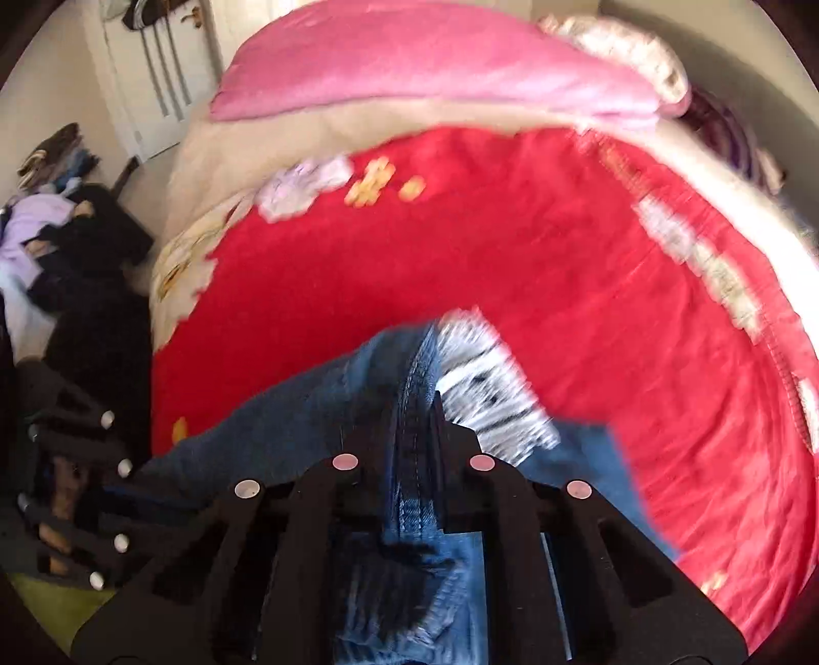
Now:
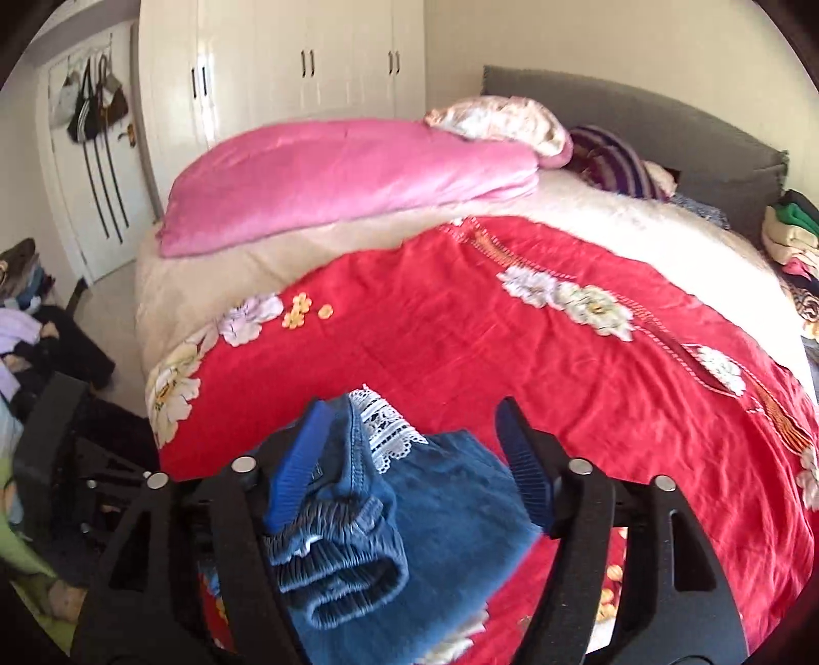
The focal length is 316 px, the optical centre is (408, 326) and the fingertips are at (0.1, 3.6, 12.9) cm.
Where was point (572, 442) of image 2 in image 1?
[702, 462]
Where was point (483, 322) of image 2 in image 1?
[625, 256]
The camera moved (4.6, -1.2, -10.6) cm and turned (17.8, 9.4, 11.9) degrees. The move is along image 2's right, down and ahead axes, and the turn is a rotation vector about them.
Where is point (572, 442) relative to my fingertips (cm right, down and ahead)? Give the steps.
In image 1: (702, 462)
Lens distortion: too large to triangulate
Depth by eye ≈ 23.4 cm
Right of the camera ≈ 14.2 cm
Down from the camera ≈ 10.0 cm
Offset = (right, down, depth) − fingertips = (14.2, 10.0, 23.4) − (0.1, 3.6, 12.9) = (14.1, 6.4, 10.5) cm
Between the fingers? no
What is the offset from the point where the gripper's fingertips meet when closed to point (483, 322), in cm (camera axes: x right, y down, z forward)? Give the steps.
In image 1: (625, 256)
Lens distortion: too large to triangulate
Depth by eye ≈ 35.0 cm
Right of the camera = (x − centre x) × depth / focal length = (483 − 408) × 35.0 / 316 = 8.3 cm
Down from the camera = (y − centre y) × depth / focal length = (322 − 326) × 35.0 / 316 = -0.4 cm
Offset = (right, down, depth) − fingertips = (8.3, -0.4, 35.0) − (0.1, 3.6, 12.9) = (8.2, -4.0, 22.1) cm
Between the fingers? no
